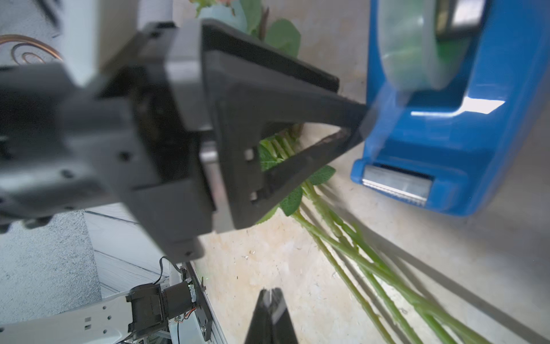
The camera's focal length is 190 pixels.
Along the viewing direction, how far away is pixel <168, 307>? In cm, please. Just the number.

40.9

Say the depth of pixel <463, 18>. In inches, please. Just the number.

2.1

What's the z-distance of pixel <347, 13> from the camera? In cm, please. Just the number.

12.9

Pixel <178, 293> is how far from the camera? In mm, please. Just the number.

431

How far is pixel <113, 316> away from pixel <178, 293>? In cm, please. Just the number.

12.1

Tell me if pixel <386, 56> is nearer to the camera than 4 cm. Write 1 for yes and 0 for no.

0

